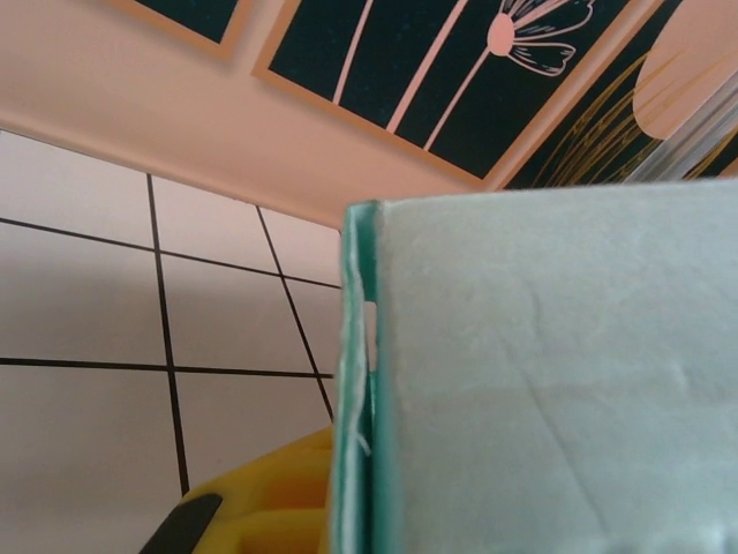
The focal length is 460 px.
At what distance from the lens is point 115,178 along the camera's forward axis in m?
0.35

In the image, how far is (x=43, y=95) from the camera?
34.2 cm

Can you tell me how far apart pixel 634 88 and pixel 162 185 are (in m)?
0.57

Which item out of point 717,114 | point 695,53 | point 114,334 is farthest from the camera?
point 717,114

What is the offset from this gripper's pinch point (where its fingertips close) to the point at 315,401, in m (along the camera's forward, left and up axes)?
(0.205, 0.035, -0.045)

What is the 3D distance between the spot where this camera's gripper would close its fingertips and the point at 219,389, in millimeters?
192

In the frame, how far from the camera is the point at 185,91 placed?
0.38 meters

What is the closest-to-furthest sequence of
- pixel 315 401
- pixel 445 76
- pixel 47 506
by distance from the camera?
1. pixel 47 506
2. pixel 315 401
3. pixel 445 76

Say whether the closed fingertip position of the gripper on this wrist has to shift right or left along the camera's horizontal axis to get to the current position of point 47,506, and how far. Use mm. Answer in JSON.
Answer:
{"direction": "left", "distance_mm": 127}

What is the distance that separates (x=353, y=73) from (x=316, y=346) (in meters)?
0.26

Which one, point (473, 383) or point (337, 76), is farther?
point (337, 76)

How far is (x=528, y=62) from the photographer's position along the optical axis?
485 mm

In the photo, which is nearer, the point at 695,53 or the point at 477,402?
the point at 477,402

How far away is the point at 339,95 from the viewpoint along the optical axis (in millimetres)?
432

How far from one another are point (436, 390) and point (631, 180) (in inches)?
30.26

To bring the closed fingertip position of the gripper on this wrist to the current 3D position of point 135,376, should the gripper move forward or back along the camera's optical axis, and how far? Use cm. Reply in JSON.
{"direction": "forward", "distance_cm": 14.5}

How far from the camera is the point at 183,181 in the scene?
40.6 cm

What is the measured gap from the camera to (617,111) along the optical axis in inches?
23.10

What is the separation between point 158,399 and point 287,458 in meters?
0.19

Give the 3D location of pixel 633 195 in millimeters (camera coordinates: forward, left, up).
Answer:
(90, -53, 17)

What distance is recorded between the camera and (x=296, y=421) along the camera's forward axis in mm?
278

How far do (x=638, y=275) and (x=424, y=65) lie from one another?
0.42 meters

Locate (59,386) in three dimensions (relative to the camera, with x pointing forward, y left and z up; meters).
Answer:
(0.213, 0.145, -0.050)

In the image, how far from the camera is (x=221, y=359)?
28.0cm

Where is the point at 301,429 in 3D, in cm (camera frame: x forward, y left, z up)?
(27.5, 3.9, -9.1)

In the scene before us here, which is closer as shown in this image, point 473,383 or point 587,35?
point 473,383
